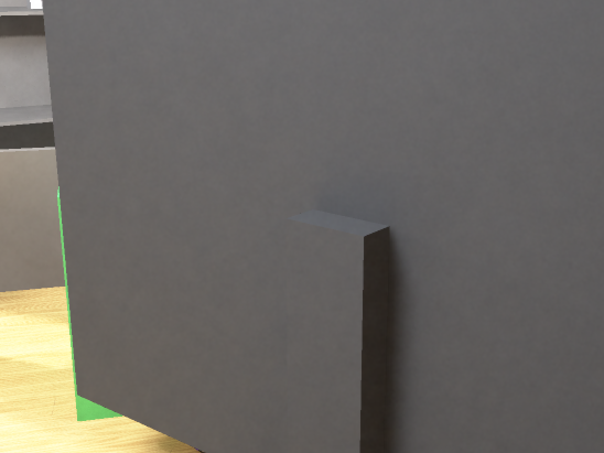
Question: What is the depth value of the spot at 40,222? Answer in centimeters. Just the number.
Answer: 147.9

Question: Is the spot at 428,204 less than 20 centimetres from the camera?
Answer: No

Question: How far is the spot at 408,332 from where the picture was taken? Answer in centimeters. Just the number.
Answer: 50.7

